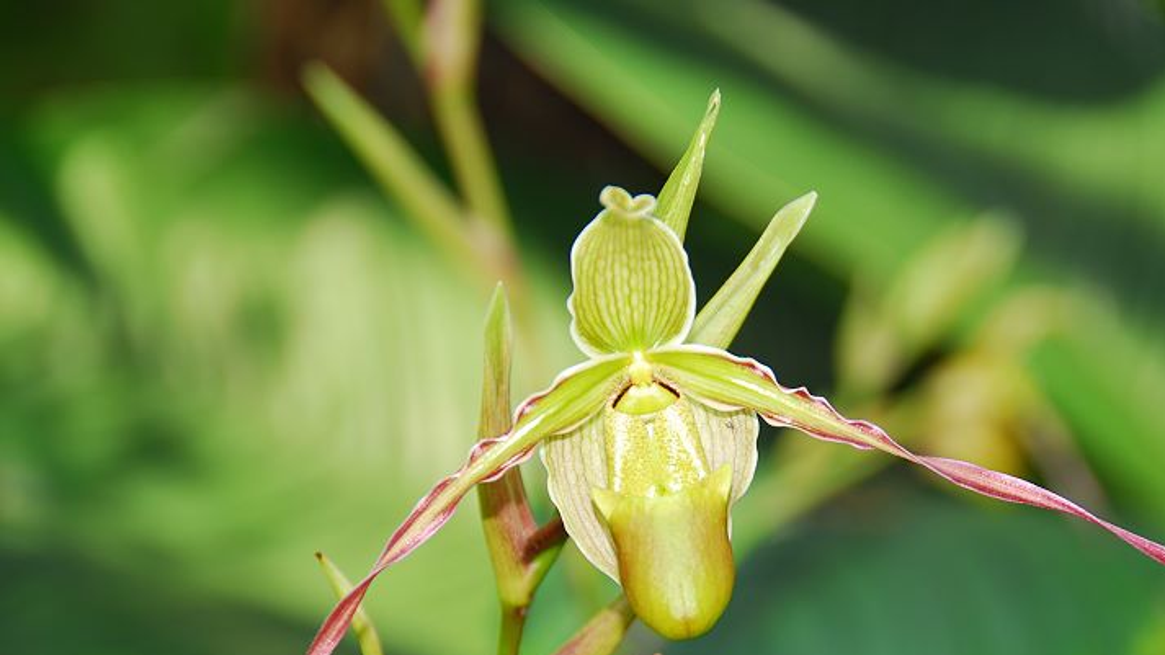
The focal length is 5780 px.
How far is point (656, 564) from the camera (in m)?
0.85
